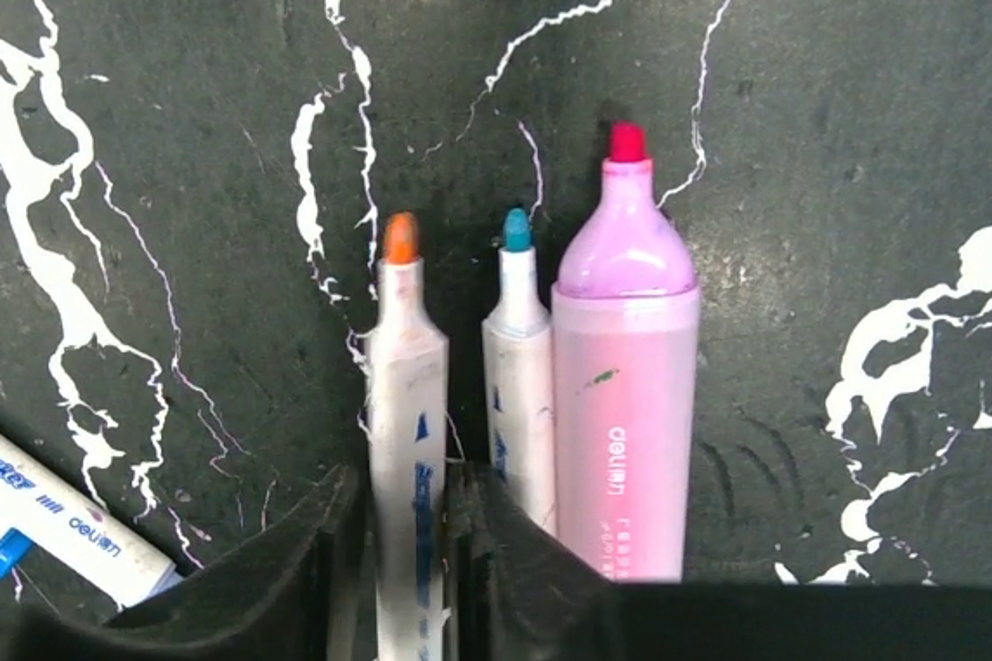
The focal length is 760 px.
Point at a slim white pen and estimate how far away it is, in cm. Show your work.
Position in the image: (515, 327)
Opposite edges: (486, 374), (552, 371)
Size in the image = sqrt((552 - 486)^2 + (374 - 371)^2) = 66 px
Real size: about 1.1 cm
Depth = focal length * real size / size in the image = 760 * 1.1 / 66 = 12.7 cm
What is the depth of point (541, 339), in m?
0.126
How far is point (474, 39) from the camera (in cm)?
11.5
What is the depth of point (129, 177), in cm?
13.1
